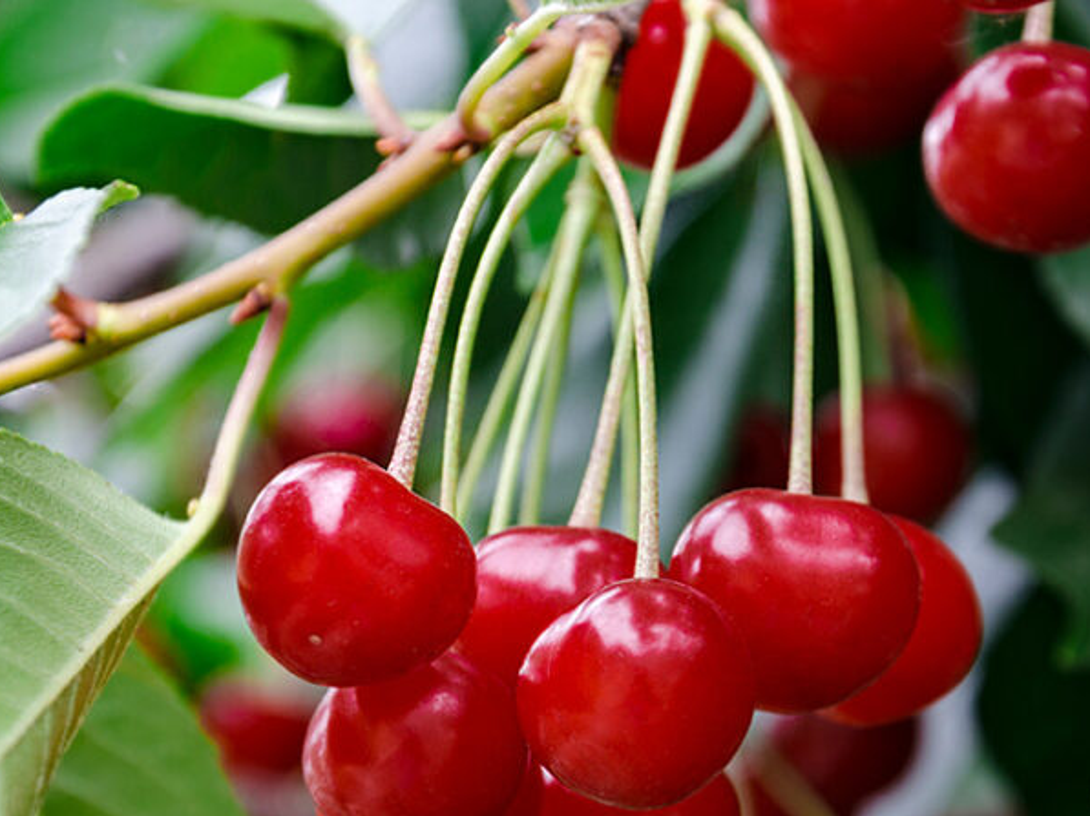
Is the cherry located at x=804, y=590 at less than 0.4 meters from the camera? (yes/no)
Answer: yes
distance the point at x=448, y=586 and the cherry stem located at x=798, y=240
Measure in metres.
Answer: 0.042 meters
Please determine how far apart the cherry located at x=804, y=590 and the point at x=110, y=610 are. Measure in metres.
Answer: 0.051 meters
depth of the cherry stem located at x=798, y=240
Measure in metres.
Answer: 0.205 meters
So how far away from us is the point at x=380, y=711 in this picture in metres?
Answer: 0.193 meters
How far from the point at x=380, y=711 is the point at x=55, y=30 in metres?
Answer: 0.187 meters
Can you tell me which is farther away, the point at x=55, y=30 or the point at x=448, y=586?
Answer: the point at x=55, y=30
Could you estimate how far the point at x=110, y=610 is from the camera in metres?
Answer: 0.190 meters
